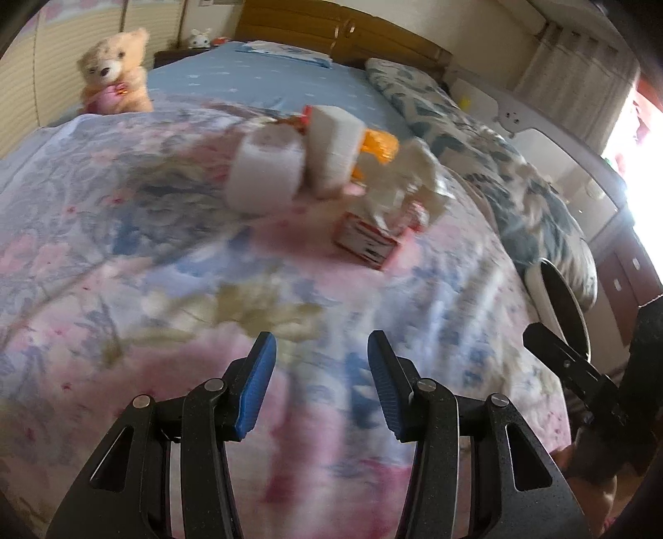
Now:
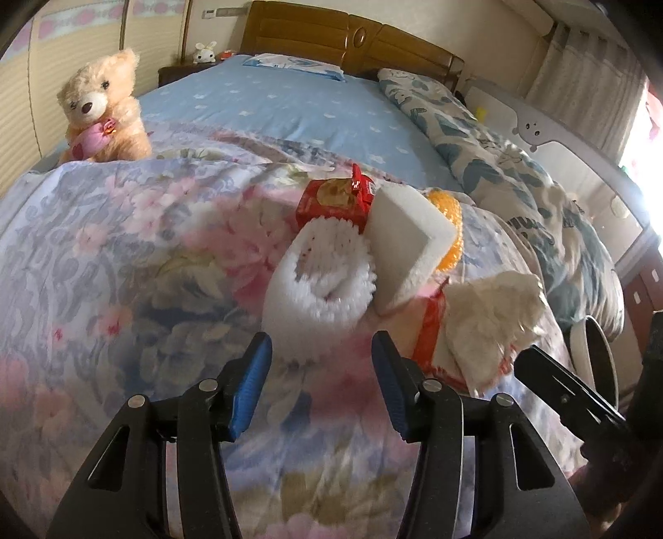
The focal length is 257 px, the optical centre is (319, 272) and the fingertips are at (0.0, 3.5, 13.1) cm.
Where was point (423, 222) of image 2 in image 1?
[337, 116]
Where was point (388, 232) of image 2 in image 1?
[314, 129]
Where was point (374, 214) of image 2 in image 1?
[309, 124]
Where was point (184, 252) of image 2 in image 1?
[178, 158]
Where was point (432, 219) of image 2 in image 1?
[345, 116]
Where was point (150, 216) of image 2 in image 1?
[153, 142]
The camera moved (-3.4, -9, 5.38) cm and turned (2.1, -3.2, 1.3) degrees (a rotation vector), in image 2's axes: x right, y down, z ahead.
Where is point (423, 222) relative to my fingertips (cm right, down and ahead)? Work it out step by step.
Match in image 1: (337, 116)
Lens distortion: too large to triangulate
Depth: about 12.4 cm
Right of the camera: about 5.4 cm
Down from the camera: about -2.6 cm
Offset = (right, down, depth) - fingertips = (5.4, -2.6, 12.4) - (0.0, 3.5, 13.1) = (5.4, -6.1, -0.7) cm
Between the fingers? no
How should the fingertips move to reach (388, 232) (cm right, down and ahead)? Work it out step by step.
Match in image 1: (314, 129)
Lens distortion: too large to triangulate
Depth: about 14.1 cm
Right of the camera = (x - centre x) * depth / focal length = (388 - 319) * 14.1 / 257 = 3.8 cm
Down from the camera = (y - centre y) * depth / focal length = (232 - 272) * 14.1 / 257 = -2.2 cm
Offset = (right, down, depth) - fingertips = (3.8, -2.2, 14.1) - (0.0, 3.5, 13.1) = (3.8, -5.7, 1.0) cm
Between the fingers? no
